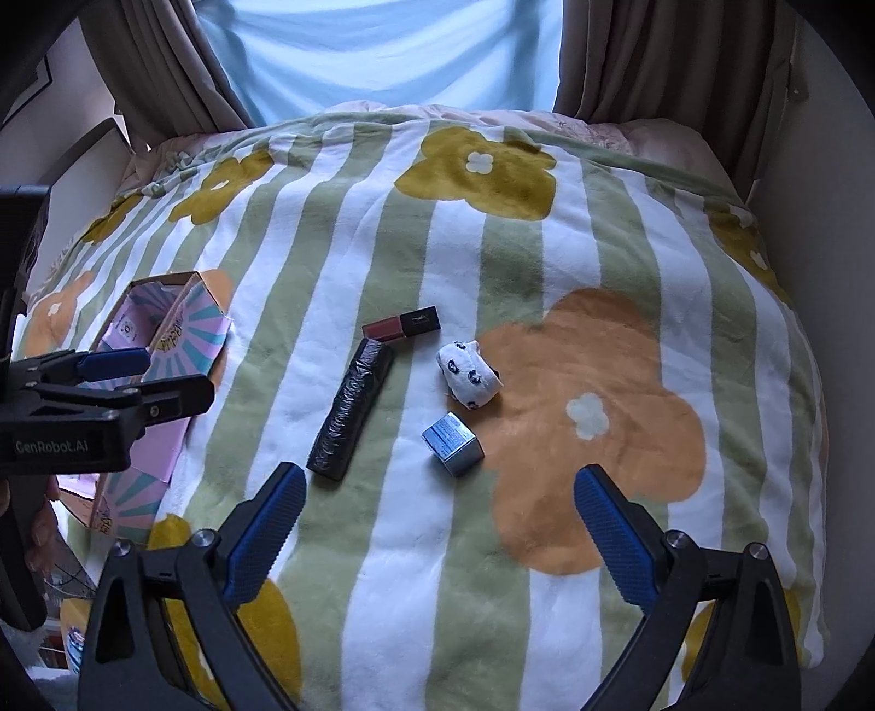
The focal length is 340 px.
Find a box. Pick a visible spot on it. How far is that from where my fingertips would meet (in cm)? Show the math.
Where the fingertips would meet: at (440, 465), depth ≈ 12.9 cm
Box: at (451, 440), depth ≈ 27.6 cm
Forward = object depth - fingertip depth = 27.6 - 12.9 = 14.7 cm
Right of the fingertips ≈ 1.0 cm
Down from the fingertips ≈ 1.9 cm
Total distance = sqrt(forward^2 + right^2 + down^2) = sqrt(14.7^2 + 1.0^2 + 1.9^2) = 14.9 cm
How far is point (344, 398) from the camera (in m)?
0.32
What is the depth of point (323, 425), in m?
0.31
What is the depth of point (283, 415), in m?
0.33
